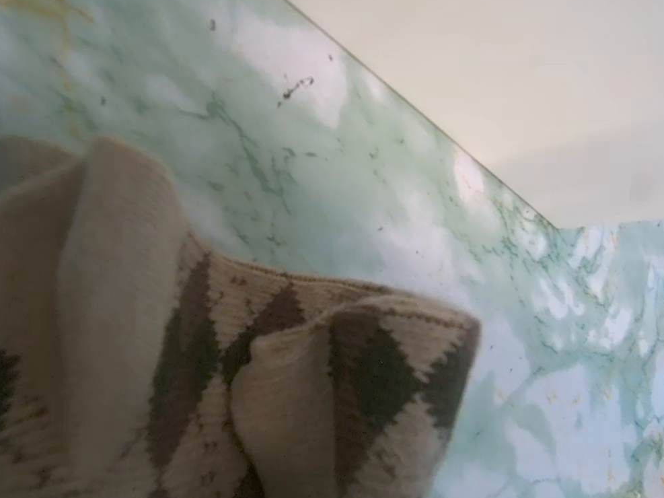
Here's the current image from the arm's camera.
How much depth separates pixel (x=397, y=353) from pixel (x=313, y=204)? (Unit: inches) Just the number.
1.9

How much depth separates pixel (x=19, y=76) from pixel (x=393, y=179)? (Unit: inches) Just the number.
2.6

How much depth separates pixel (x=229, y=364) from pixel (x=455, y=58)? (Unit: inches) Just the number.
1.3

Between pixel (x=229, y=364) and pixel (x=313, y=204), how far is it? (Unit: inches) Just the number.
1.9

